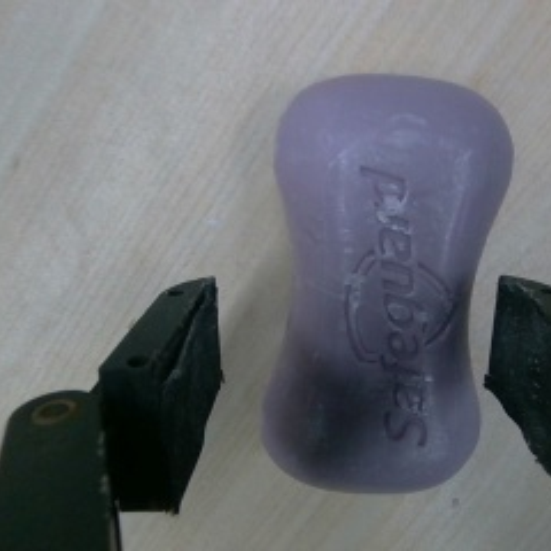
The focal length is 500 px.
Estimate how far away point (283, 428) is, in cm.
10.9
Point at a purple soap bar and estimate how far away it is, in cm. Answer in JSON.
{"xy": [396, 145], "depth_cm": 9.4}
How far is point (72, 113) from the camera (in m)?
0.122
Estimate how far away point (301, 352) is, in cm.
10.6
